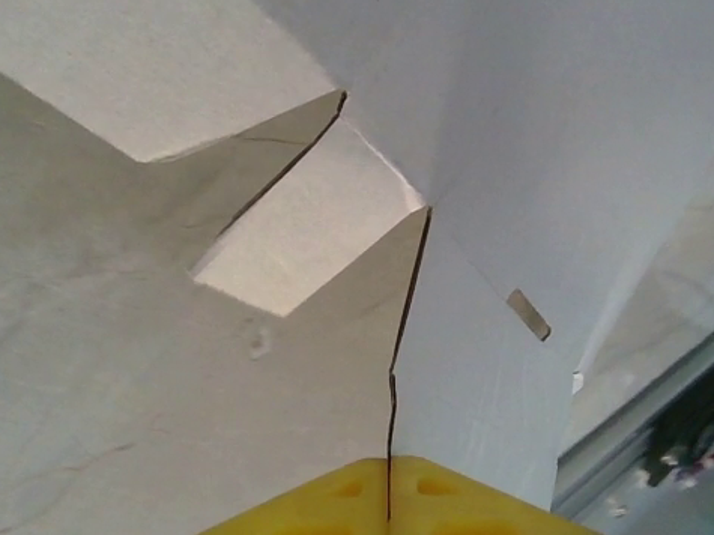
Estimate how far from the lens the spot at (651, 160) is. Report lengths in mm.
224 mm.

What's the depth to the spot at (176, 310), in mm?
130 mm.

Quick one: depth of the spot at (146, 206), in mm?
116 mm.

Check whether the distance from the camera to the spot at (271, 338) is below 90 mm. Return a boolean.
False

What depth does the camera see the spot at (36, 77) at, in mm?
96 mm.

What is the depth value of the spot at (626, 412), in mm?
338 mm.

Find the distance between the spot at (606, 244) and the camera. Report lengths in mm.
231 mm.

